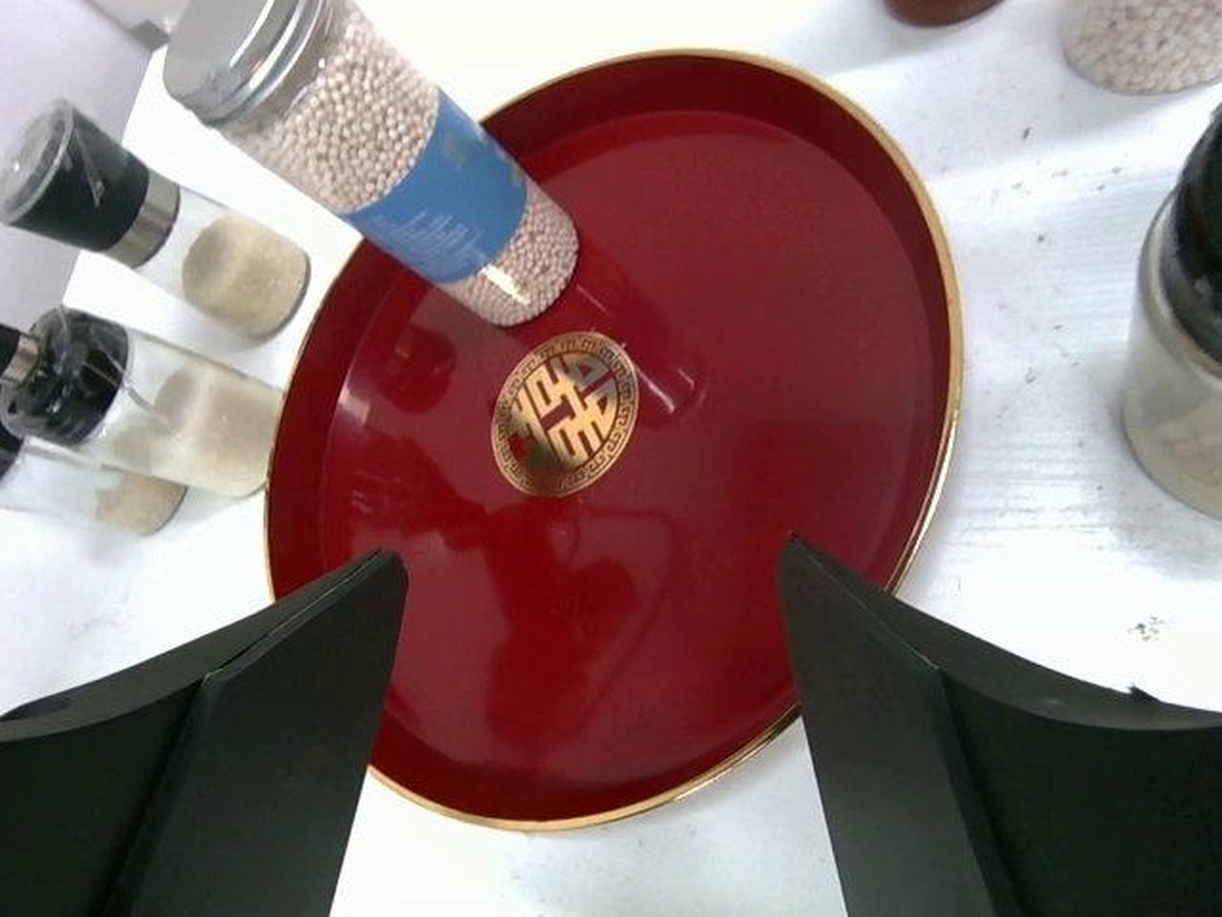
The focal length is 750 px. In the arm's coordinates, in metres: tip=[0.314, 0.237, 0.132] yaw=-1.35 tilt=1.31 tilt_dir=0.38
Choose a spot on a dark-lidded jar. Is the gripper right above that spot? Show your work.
Dark-lidded jar: pixel (1173, 373)
Where the gripper would land: (774, 638)
Error right in the image ≈ 0.107 m
Error up in the image ≈ 0.029 m
Image right, in the arm's axes = (cos(yaw), sin(yaw)) = (cos(-1.35), sin(-1.35)) = (0.219, -0.976)
Image up, in the arm's axes = (-sin(yaw), cos(yaw)) = (0.976, 0.219)
Move = error right * image right + error up * image up = 0.107 * (0.219, -0.976) + 0.029 * (0.976, 0.219) = (0.052, -0.098) m
Goal = tip + move = (0.314, 0.237) + (0.052, -0.098) = (0.366, 0.139) m
Length of the move = sqrt(0.052^2 + (-0.098)^2) = 0.111 m
Lined up (within 0.02 m)? 0.111 >= 0.02, so no
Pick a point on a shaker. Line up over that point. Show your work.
Shaker: pixel (90, 386)
Where the gripper would land: (774, 638)
Error right in the image ≈ -0.256 m
Error up in the image ≈ 0.116 m
Image right, in the arm's axes = (cos(yaw), sin(yaw)) = (cos(-1.35), sin(-1.35)) = (0.219, -0.976)
Image up, in the arm's axes = (-sin(yaw), cos(yaw)) = (0.976, 0.219)
Move = error right * image right + error up * image up = -0.256 * (0.219, -0.976) + 0.116 * (0.976, 0.219) = (0.057, 0.275) m
Goal = tip + move = (0.314, 0.237) + (0.057, 0.275) = (0.371, 0.512) m
Length of the move = sqrt(0.057^2 + 0.275^2) = 0.281 m
Lined up before moving (within 0.02 m)? 0.281 >= 0.02, so no
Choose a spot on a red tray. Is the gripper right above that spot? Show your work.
Red tray: pixel (592, 663)
Where the gripper would land: (774, 638)
Error right in the image ≈ -0.067 m
Error up in the image ≈ -0.002 m
Image right, in the arm's axes = (cos(yaw), sin(yaw)) = (cos(-1.35), sin(-1.35)) = (0.219, -0.976)
Image up, in the arm's axes = (-sin(yaw), cos(yaw)) = (0.976, 0.219)
Move = error right * image right + error up * image up = -0.067 * (0.219, -0.976) + (-0.002) * (0.976, 0.219) = (-0.017, 0.065) m
Goal = tip + move = (0.314, 0.237) + (-0.017, 0.065) = (0.297, 0.302) m
Length of the move = sqrt((-0.017)^2 + 0.065^2) = 0.067 m
Lined up (within 0.02 m)? 0.067 >= 0.02, so no
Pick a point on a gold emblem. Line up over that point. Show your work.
Gold emblem: pixel (566, 402)
Where the gripper would land: (774, 638)
Error right in the image ≈ -0.076 m
Error up in the image ≈ 0.101 m
Image right, in the arm's axes = (cos(yaw), sin(yaw)) = (cos(-1.35), sin(-1.35)) = (0.219, -0.976)
Image up, in the arm's axes = (-sin(yaw), cos(yaw)) = (0.976, 0.219)
Move = error right * image right + error up * image up = -0.076 * (0.219, -0.976) + 0.101 * (0.976, 0.219) = (0.082, 0.096) m
Goal = tip + move = (0.314, 0.237) + (0.082, 0.096) = (0.396, 0.333) m
Length of the move = sqrt(0.082^2 + 0.096^2) = 0.126 m
Lined up before moving (within 0.02 m)? 0.126 >= 0.02, so no
